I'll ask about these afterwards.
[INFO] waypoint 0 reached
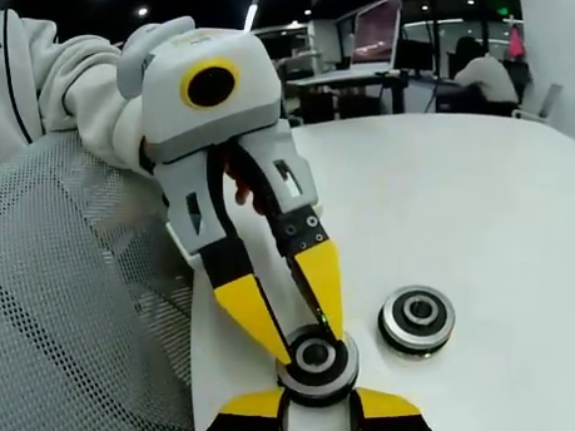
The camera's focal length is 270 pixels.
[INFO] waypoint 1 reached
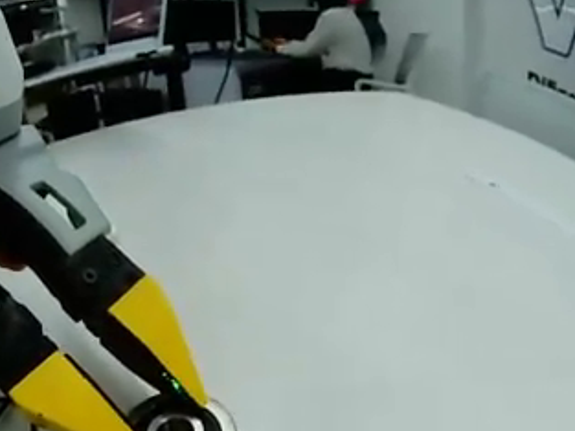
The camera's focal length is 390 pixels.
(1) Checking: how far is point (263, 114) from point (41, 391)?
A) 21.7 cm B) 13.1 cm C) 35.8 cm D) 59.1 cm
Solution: D
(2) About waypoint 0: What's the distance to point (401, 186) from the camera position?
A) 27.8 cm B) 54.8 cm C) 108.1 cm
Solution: A
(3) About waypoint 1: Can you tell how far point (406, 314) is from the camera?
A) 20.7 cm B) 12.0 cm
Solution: A
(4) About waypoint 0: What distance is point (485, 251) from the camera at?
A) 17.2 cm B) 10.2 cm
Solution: A
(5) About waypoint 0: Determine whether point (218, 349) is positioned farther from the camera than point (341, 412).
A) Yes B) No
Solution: A
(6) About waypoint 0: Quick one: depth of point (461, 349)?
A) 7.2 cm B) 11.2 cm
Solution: B
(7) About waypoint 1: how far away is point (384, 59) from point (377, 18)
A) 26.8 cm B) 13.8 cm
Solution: A
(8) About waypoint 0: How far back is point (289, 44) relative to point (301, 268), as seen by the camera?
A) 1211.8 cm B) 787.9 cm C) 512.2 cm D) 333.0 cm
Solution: D
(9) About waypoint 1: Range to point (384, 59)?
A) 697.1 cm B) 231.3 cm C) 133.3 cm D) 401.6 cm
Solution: B
